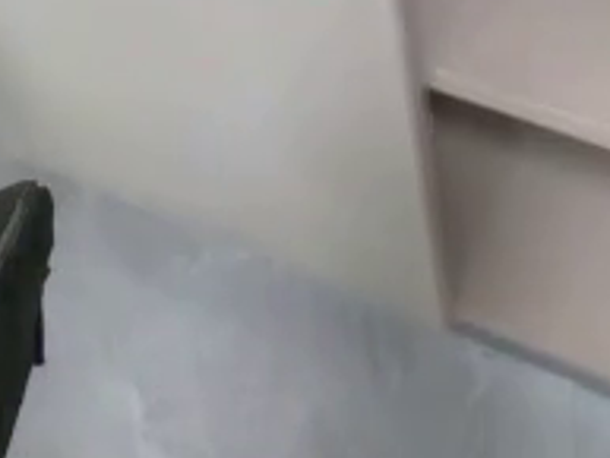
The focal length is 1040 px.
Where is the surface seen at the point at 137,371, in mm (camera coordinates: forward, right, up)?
(960, -150, -131)

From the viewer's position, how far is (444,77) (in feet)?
1.86

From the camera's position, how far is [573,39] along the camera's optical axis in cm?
56.5

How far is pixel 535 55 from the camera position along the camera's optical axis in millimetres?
565

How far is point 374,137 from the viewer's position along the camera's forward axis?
0.54 m

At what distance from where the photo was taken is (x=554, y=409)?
0.84 metres

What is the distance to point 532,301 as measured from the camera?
771mm

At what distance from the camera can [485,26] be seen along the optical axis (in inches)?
22.84

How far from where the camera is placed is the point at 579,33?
566mm

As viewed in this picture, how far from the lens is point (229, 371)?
0.93 metres
